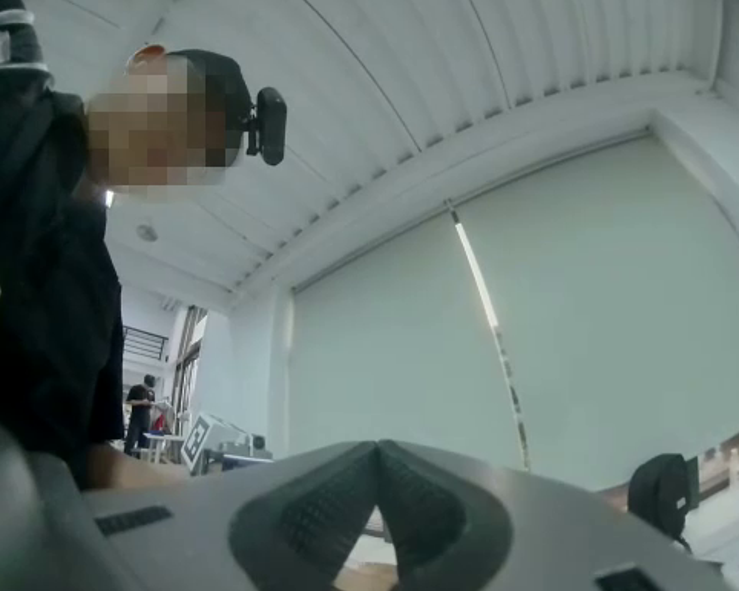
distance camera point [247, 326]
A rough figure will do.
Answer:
around 96 inches
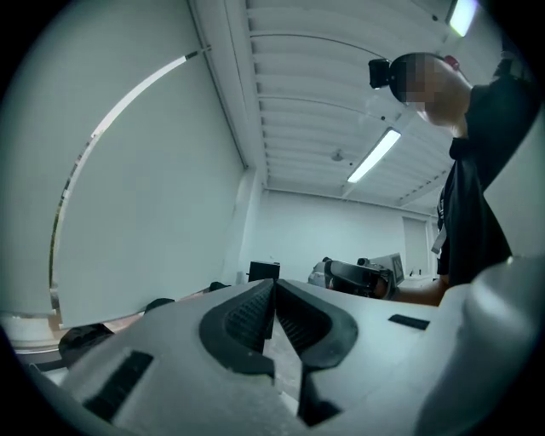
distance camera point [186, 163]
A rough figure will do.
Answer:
around 33 inches
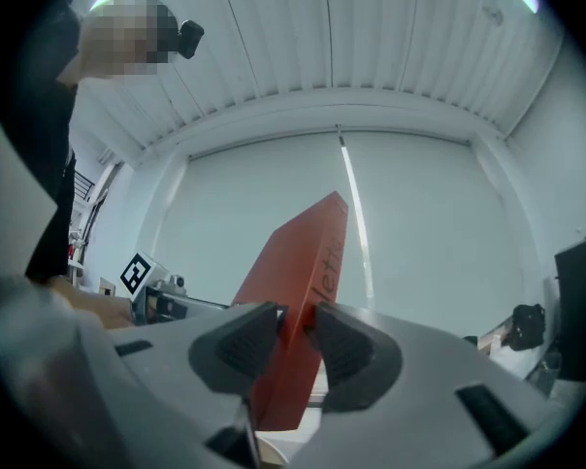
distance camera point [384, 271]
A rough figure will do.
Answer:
around 29 inches
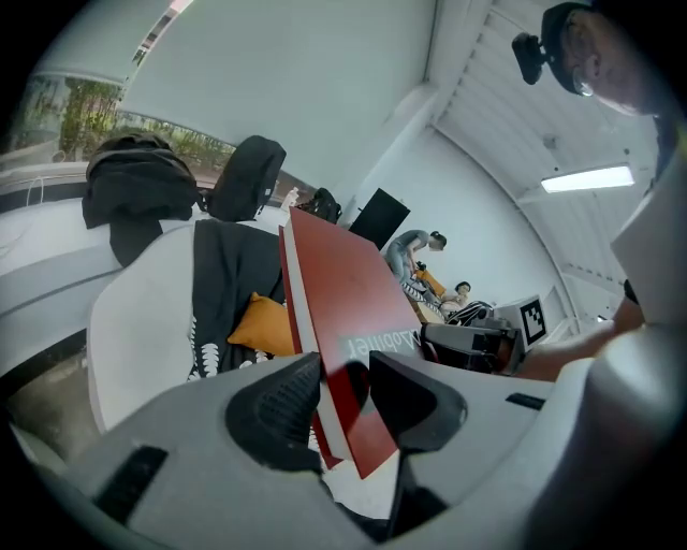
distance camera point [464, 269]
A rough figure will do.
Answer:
around 94 inches
